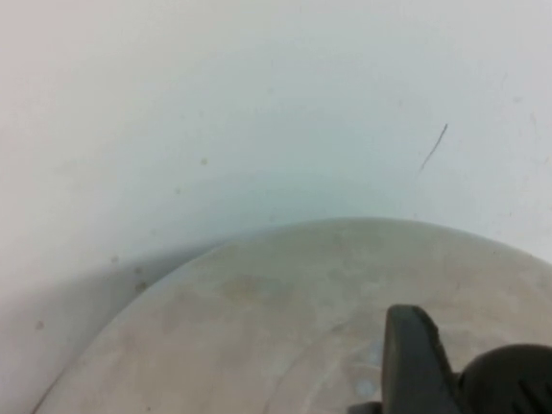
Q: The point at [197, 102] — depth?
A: In this image, the depth of the point at [197, 102] is roughly 19.4 centimetres.
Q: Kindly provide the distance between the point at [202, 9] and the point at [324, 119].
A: As the crow flies, the point at [202, 9] to the point at [324, 119] is 6.6 centimetres.
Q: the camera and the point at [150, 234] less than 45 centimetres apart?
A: Yes
